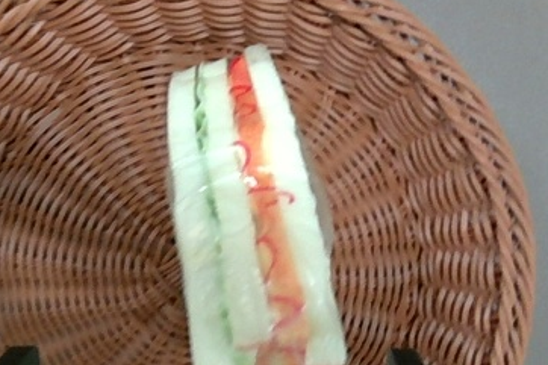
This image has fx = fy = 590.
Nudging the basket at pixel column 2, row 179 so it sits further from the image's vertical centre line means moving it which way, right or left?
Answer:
left
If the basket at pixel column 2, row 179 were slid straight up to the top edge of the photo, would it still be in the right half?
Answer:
no
